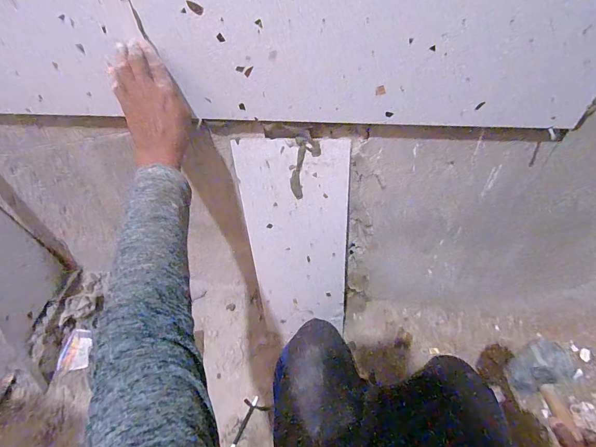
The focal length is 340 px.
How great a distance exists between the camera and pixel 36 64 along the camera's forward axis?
0.527 m

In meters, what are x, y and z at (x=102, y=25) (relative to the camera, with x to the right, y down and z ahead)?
(-0.263, -0.266, 0.464)

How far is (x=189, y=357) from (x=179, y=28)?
1.333 feet

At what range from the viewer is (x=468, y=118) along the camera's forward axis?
0.505 m

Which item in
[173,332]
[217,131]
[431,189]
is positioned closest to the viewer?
[173,332]

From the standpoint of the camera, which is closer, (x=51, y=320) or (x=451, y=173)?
(x=451, y=173)

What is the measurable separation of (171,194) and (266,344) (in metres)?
0.691

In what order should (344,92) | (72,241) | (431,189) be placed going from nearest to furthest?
(344,92) < (431,189) < (72,241)

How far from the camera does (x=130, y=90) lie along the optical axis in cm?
45.1

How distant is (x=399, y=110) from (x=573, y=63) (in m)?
0.212

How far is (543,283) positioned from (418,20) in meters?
0.809

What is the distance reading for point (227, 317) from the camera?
1.038 meters

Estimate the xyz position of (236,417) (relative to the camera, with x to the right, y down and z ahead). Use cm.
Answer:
(-15.6, 49.1, 87.2)

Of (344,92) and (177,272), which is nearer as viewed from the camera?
(177,272)

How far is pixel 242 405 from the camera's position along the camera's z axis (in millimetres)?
889

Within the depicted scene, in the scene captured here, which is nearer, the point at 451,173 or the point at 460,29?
the point at 460,29

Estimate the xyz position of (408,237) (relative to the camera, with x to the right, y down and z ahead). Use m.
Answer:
(0.254, 0.033, 0.791)

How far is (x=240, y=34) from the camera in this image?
17.61 inches

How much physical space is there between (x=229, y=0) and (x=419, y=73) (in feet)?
0.847

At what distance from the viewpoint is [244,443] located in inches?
32.43

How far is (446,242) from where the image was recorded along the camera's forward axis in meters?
0.781

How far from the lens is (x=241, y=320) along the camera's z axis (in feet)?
3.383

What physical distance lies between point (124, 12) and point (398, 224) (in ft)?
1.976
